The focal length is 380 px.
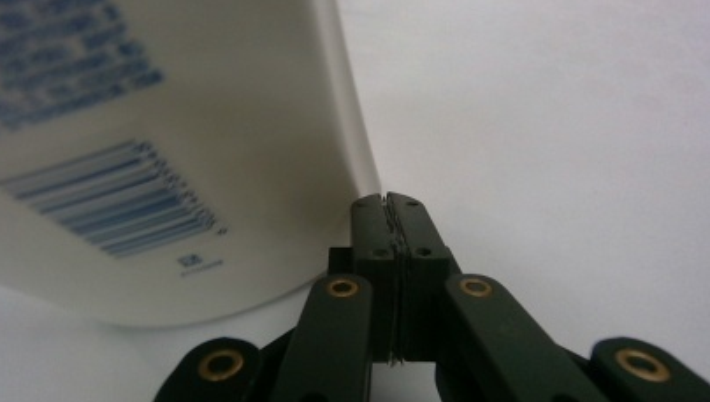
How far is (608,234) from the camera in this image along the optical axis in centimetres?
12.0

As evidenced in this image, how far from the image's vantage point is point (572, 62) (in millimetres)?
156

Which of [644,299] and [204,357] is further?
[644,299]

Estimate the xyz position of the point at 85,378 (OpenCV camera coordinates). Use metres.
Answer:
(-0.081, 0.054, 0.113)

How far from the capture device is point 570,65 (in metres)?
0.15

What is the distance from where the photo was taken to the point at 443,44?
16.7cm

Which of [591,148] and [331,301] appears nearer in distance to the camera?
[331,301]

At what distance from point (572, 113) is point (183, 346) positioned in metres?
0.15

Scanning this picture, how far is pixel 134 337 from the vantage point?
0.386 ft

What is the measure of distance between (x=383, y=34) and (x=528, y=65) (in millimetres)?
64

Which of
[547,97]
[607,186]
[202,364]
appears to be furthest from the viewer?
[547,97]

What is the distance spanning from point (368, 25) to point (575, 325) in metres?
0.15

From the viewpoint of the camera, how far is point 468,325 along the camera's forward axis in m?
0.06

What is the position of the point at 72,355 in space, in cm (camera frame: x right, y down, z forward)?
(-8.8, 4.8, 11.7)

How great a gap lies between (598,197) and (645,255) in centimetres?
2.2

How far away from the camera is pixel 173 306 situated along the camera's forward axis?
9.5cm

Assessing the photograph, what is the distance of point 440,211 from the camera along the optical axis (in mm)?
129
